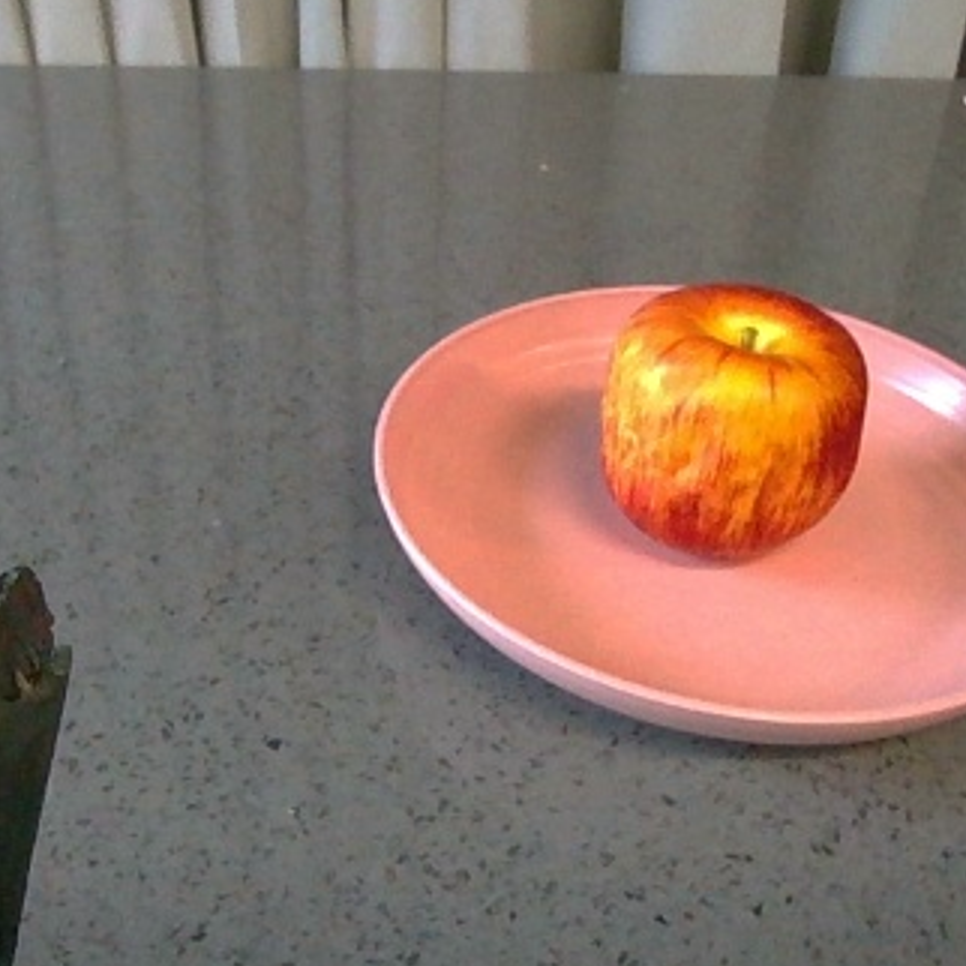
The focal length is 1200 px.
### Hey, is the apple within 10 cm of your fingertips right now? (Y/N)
N

